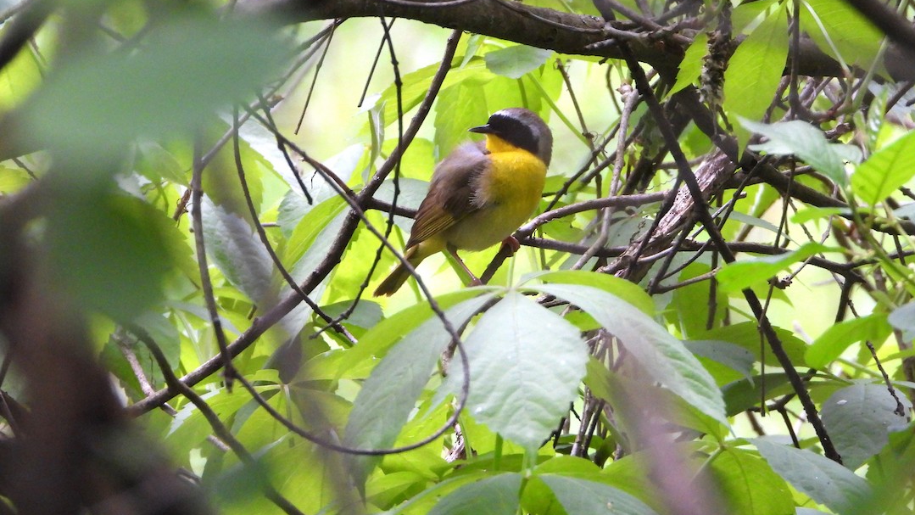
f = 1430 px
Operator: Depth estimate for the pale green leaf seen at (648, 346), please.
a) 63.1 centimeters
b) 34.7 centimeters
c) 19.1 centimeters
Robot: a) 63.1 centimeters
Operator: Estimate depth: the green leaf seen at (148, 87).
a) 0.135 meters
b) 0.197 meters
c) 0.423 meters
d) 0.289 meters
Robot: c) 0.423 meters
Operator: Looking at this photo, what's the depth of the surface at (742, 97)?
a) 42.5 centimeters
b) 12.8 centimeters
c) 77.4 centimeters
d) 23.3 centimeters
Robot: c) 77.4 centimeters
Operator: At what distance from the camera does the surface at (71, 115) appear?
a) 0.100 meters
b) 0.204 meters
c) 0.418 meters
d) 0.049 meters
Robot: c) 0.418 meters
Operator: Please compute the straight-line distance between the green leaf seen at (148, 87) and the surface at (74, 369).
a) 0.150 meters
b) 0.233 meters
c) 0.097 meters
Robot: c) 0.097 meters
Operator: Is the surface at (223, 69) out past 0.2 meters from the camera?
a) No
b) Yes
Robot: b) Yes
